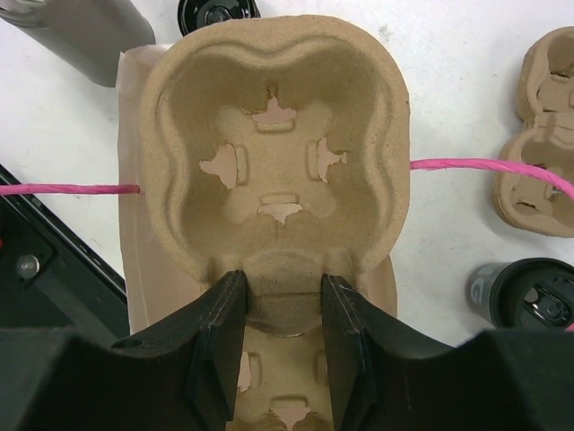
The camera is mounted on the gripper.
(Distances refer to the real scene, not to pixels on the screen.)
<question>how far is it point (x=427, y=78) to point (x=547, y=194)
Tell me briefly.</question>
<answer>About 7.4 inches, straight-line.</answer>
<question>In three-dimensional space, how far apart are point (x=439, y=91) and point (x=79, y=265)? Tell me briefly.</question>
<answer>Just about 19.3 inches.</answer>
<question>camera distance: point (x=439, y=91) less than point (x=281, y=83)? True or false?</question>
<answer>False.</answer>
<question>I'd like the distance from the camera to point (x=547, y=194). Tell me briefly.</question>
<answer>About 15.3 inches from the camera.</answer>
